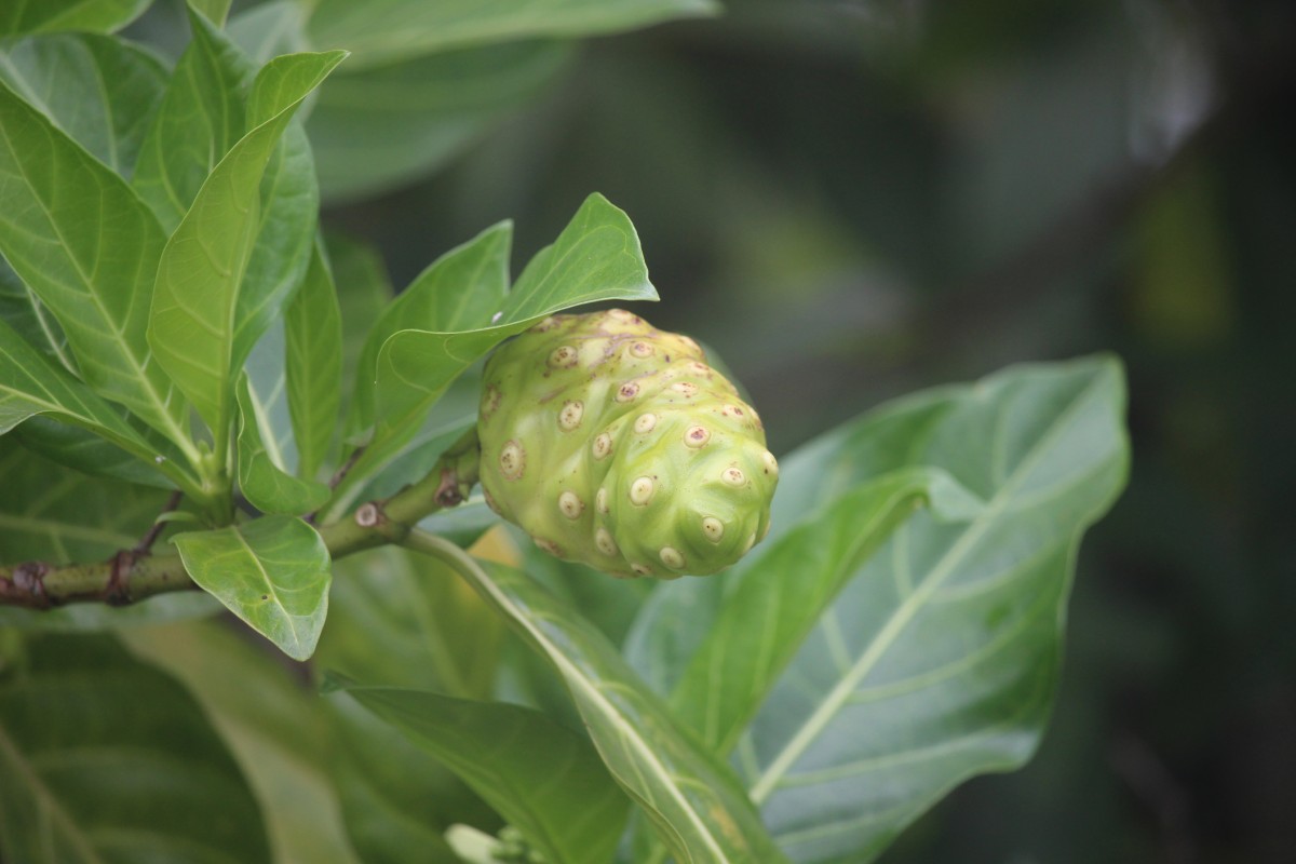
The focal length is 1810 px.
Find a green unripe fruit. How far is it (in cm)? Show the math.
Position in the image: (622, 447)
Edges: (487, 367), (765, 532)
Span in pixels = √((765 − 487)² + (532 − 367)²) = 323 px
Real span ≈ 6.7 cm
Depth = focal length × real span ÷ span in pixels = 1810 × 6.7 ÷ 323 = 37.5 cm
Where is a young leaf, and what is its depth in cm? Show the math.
Position in the image: (221, 251)
Edges: (183, 390), (287, 56)
Span in pixels = √((287 − 183)² + (390 − 56)²) = 350 px
Real span ≈ 7.4 cm
Depth = focal length × real span ÷ span in pixels = 1810 × 7.4 ÷ 350 = 38.3 cm
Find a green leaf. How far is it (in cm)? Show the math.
Position in the image: (199, 151)
Edges: (190, 14), (255, 382)
Span in pixels = √((255 − 190)² + (382 − 14)²) = 374 px
Real span ≈ 8.6 cm
Depth = focal length × real span ÷ span in pixels = 1810 × 8.6 ÷ 374 = 41.6 cm
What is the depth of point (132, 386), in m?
0.411
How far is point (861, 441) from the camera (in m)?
0.600
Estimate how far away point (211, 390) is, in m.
0.407
